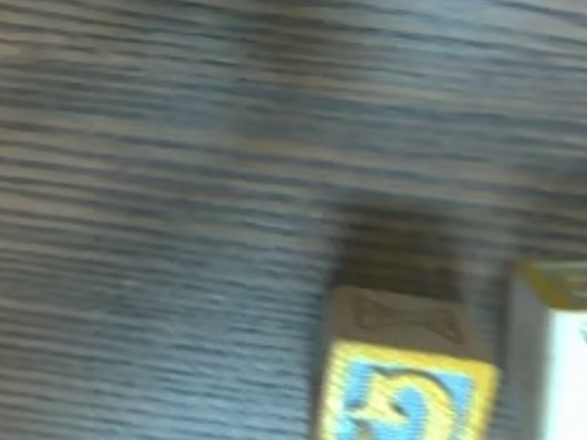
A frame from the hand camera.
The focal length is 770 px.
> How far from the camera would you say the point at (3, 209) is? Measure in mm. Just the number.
163
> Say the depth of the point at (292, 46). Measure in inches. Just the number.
6
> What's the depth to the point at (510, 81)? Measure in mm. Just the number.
155
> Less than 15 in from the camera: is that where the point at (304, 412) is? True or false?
true
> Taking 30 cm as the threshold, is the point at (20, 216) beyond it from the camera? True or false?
false
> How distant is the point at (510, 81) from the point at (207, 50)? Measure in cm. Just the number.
6
